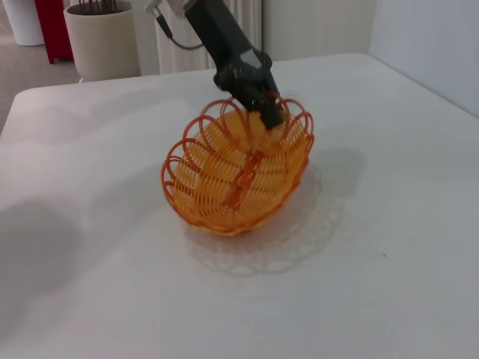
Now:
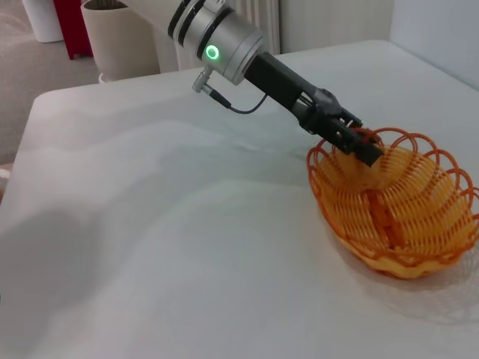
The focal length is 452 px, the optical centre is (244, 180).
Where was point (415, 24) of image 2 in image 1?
[393, 38]
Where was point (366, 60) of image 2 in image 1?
[346, 70]
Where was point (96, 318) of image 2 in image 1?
[73, 306]
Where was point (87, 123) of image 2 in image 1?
[68, 120]
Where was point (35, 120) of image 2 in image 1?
[15, 114]
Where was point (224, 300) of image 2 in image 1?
[204, 290]
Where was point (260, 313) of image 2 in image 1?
[239, 303]
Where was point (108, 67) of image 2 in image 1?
[89, 73]
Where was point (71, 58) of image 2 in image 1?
[51, 62]
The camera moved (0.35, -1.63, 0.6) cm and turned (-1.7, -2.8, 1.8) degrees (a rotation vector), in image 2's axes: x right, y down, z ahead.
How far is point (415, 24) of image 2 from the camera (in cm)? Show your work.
Same point in image 1: (393, 38)
Lens distortion: small
Without the rotation = (393, 38) rotated by (1.7, 2.8, -1.8) degrees = (415, 15)
Shift in y = 15 - 24 = -9 px, too small to triangulate
Estimated depth: about 72.0 cm
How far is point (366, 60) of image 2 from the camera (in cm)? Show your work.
Same point in image 1: (346, 70)
Lens distortion: small
Without the rotation = (346, 70) rotated by (1.7, 2.8, -1.8) degrees = (367, 51)
Shift in y = 51 - 60 = -9 px, too small to triangulate
Estimated depth: about 73.2 cm
